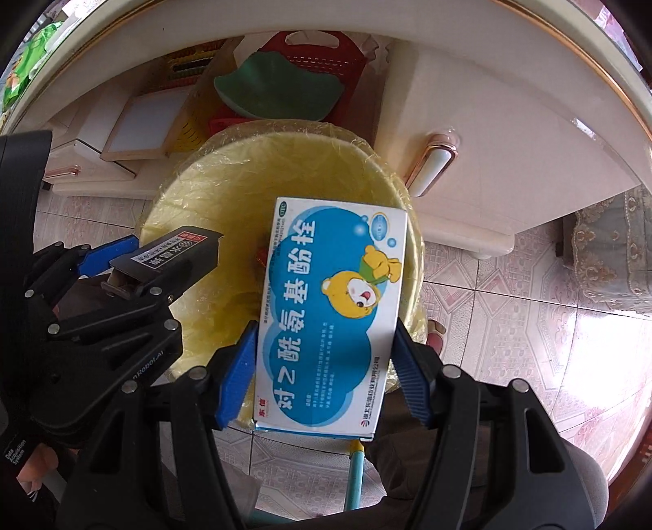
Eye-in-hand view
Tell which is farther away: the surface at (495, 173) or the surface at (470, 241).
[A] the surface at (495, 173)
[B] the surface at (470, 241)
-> B
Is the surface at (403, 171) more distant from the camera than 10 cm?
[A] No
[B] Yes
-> B
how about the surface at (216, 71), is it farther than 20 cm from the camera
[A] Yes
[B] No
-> A
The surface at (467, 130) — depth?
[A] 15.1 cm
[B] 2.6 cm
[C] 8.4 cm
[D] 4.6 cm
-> A
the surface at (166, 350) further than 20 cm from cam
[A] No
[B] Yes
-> A
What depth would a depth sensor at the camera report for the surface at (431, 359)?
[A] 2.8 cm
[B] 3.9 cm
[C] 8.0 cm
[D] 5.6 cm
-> C
